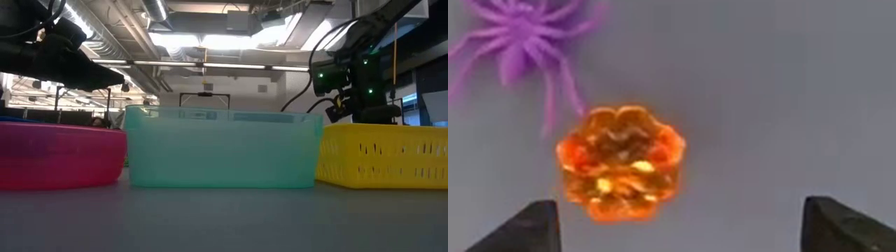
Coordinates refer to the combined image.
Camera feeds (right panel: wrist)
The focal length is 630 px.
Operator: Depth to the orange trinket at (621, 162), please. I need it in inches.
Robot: around 4.6 inches
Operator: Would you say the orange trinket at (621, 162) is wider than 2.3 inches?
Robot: no
